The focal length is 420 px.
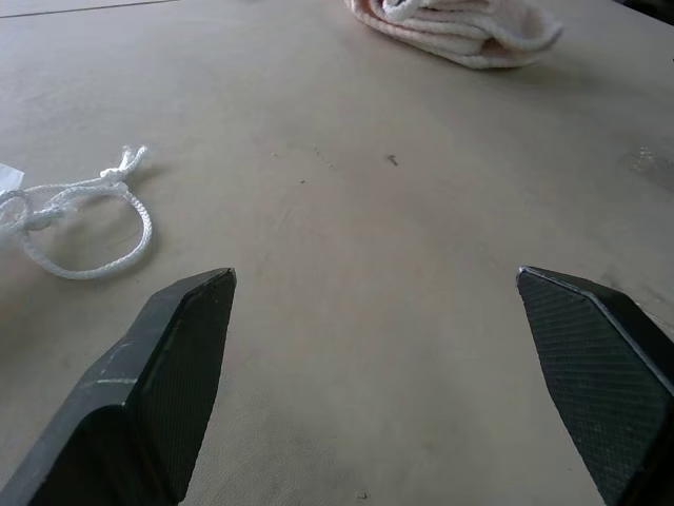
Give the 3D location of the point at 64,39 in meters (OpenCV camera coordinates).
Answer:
(-0.148, -0.118, 0.223)

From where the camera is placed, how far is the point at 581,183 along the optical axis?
0.218 meters

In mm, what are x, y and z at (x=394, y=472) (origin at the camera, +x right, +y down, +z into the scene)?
(15, 57, 108)

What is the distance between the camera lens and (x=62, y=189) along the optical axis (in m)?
0.151

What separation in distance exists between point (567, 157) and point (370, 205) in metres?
0.133

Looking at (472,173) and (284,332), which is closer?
(284,332)

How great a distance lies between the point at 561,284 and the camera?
3.28 inches

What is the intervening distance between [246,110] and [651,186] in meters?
0.227

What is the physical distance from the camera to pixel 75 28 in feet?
0.762

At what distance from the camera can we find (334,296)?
14.3cm

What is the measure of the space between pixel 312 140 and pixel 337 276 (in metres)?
0.082

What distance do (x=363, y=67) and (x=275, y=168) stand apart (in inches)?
4.73

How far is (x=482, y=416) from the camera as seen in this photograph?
0.399 ft

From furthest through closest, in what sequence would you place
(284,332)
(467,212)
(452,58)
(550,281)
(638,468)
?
(452,58)
(467,212)
(284,332)
(550,281)
(638,468)

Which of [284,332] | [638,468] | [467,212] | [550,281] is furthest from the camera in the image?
[467,212]

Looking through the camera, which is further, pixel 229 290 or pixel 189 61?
pixel 189 61

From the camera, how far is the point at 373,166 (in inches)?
7.68

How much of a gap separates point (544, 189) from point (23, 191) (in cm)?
22.4

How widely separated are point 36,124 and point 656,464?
0.223 m

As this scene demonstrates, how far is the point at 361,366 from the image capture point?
127 millimetres

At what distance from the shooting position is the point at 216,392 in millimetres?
108

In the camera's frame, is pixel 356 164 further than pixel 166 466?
Yes

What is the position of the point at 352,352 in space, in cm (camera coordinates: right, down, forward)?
(0.5, 3.0, 13.0)
